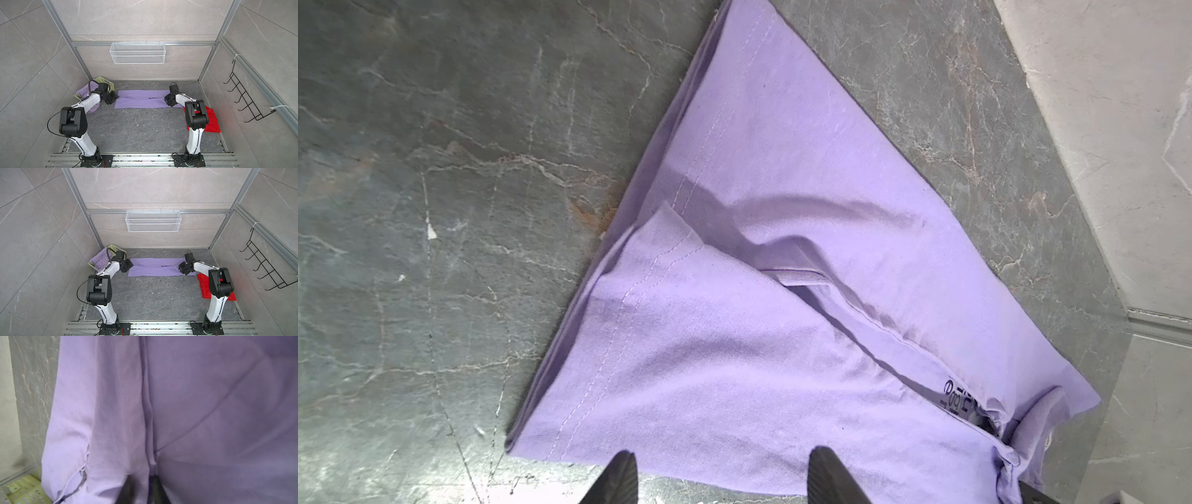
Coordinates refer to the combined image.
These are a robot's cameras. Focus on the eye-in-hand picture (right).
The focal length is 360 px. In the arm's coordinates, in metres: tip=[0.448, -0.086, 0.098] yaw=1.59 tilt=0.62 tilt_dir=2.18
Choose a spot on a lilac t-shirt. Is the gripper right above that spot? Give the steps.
Lilac t-shirt: at (767, 352)
Where the gripper would land: (632, 371)
Error right in the picture ≈ 0.070 m
Error up in the picture ≈ -0.003 m
Picture right, in the arm's axes = (cos(yaw), sin(yaw)) = (cos(1.59), sin(1.59)) = (-0.019, 1.000)
Picture up, in the arm's axes = (-sin(yaw), cos(yaw)) = (-1.000, -0.019)
Move = error right * picture right + error up * picture up = 0.070 * (-0.019, 1.000) + (-0.003) * (-1.000, -0.019) = (0.002, 0.070) m
Target = tip + move = (0.448, -0.086) + (0.002, 0.070) = (0.450, -0.016) m
Length of the move = sqrt(0.002^2 + 0.070^2) = 0.070 m
Lined up (within 0.02 m)? 0.070 >= 0.02, so no
